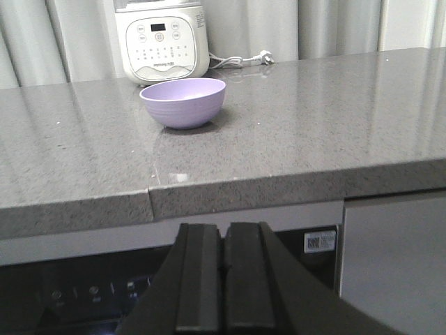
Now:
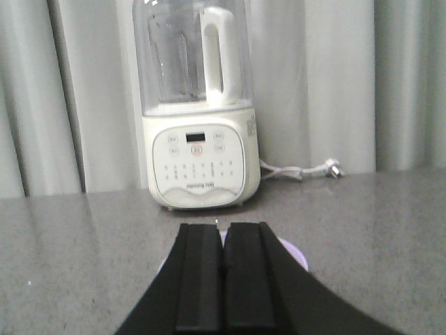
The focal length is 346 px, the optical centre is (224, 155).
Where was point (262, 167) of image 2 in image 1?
[212, 57]
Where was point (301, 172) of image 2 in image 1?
[241, 60]
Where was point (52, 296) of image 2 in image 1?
[71, 126]
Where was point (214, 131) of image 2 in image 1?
[171, 22]
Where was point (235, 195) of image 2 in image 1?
[189, 71]
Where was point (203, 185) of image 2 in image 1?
[166, 64]
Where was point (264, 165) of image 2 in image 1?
[214, 57]
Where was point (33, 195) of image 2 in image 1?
[26, 85]
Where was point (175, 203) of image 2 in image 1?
[145, 78]
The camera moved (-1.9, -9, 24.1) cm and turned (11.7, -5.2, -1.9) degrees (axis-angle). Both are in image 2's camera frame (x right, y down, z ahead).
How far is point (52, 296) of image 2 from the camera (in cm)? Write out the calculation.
Same point in image 1: (71, 126)
Lens distortion: small
With the camera's turn undone = (71, 126) rotated by (-11.7, 5.2, 1.9) degrees = (107, 192)
Parallax in y = 192 − 296 = -104 px
Pixels from centre = 192 − 155 = 37 px
Depth = (focal length × move down − pixels from centre × move ahead) ÷ parallax = (346 × (-9) − 37 × 24.1) ÷ (-104) = (-3114 − 891.7) ÷ (-104) = -4005.7 ÷ (-104) = 38.5 cm
